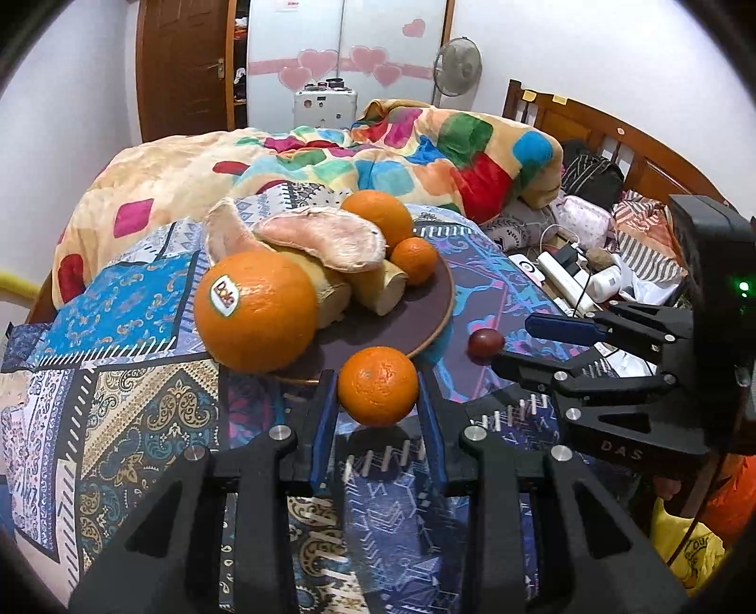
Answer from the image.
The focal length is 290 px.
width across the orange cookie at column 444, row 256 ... Not found
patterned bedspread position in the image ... column 142, row 402
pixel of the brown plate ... column 439, row 302
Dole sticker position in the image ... column 225, row 296
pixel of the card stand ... Not in the image
